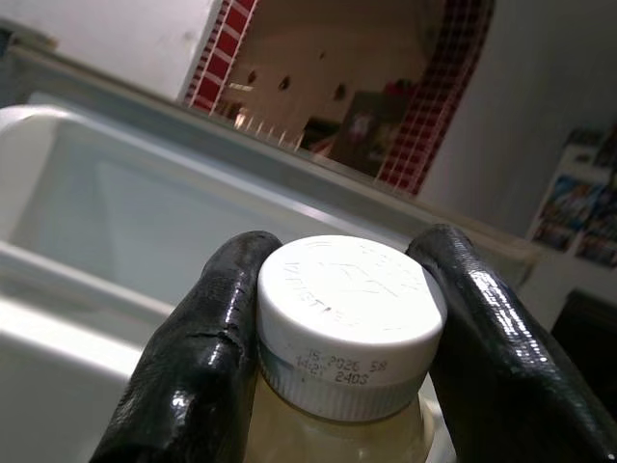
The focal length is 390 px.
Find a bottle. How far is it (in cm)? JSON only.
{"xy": [352, 311], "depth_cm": 6.7}
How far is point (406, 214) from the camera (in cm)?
33.0
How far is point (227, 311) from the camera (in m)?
0.065
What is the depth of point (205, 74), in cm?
84.2
